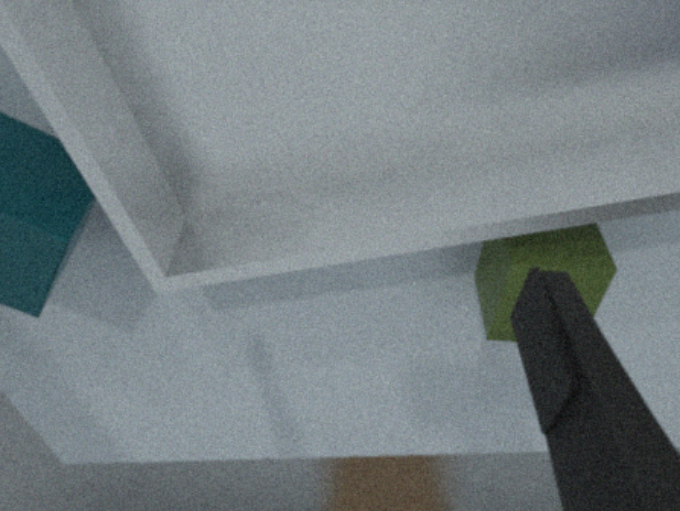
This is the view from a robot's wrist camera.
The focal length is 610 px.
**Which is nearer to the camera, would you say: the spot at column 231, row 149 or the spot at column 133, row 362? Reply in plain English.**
The spot at column 231, row 149 is closest.

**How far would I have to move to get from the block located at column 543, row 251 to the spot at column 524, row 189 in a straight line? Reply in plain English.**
Estimated: 1.0 inches.

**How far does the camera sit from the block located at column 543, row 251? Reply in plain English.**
8.6 inches from the camera.

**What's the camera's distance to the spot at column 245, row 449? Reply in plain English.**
Somewhere near 14.5 inches.

